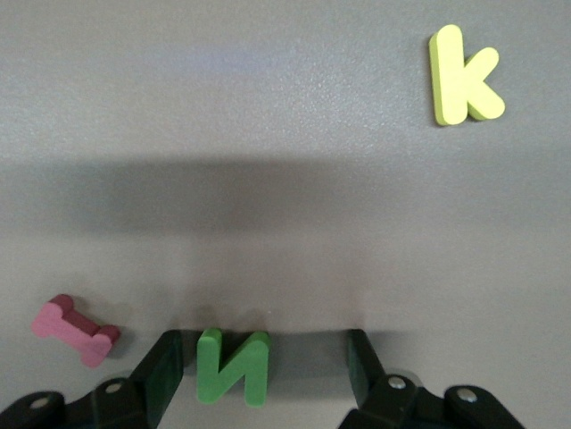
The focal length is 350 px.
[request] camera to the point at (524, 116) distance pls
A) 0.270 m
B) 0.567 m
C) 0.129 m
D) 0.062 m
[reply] C
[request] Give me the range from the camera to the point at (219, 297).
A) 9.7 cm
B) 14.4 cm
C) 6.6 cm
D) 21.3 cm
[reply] B
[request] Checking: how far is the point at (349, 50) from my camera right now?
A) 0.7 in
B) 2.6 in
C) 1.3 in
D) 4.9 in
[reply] D
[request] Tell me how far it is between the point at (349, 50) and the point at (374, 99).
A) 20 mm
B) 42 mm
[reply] A
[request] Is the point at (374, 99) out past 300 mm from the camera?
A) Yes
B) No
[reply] B
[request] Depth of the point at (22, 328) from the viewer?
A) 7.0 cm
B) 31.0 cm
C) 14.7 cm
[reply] C
